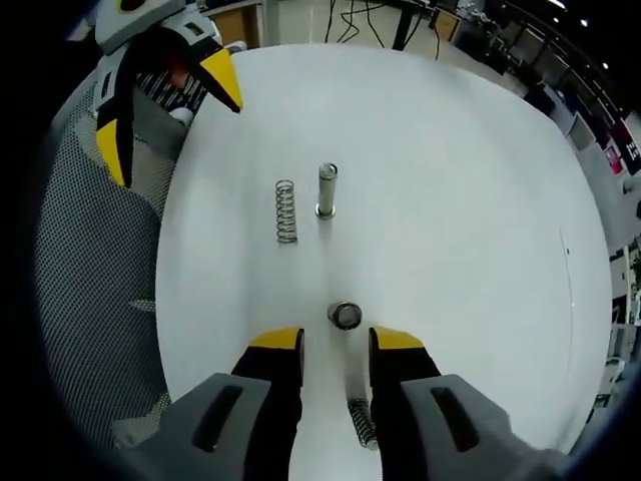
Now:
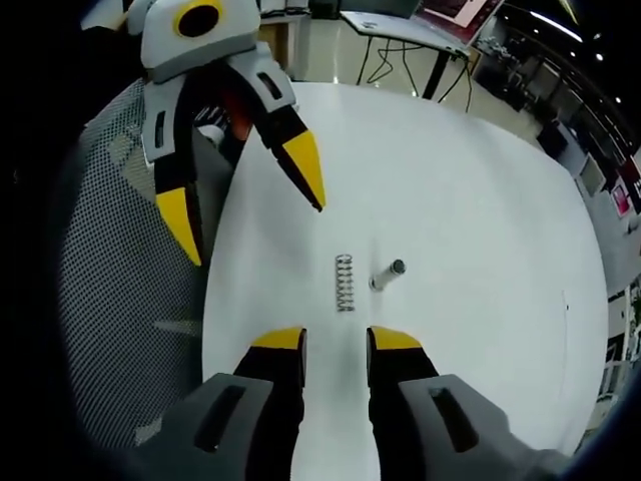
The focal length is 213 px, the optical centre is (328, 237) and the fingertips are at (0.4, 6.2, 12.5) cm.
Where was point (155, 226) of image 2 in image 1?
[112, 197]
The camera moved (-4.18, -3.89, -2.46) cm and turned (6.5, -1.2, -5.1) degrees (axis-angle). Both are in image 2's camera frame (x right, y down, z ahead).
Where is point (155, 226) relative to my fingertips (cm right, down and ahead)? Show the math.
Same point in image 1: (112, 197)
Lens distortion: too large to triangulate
Depth ≈ 15.9 cm
Right of the camera ≈ -17.1 cm
Down from the camera ≈ -1.0 cm
From the fingertips = (right, down, depth) - fingertips = (-17.1, -1.0, 15.9) - (0.4, 6.2, 12.5) = (-17.5, -7.2, 3.4) cm
Would the fingertips close on that exact spot? no
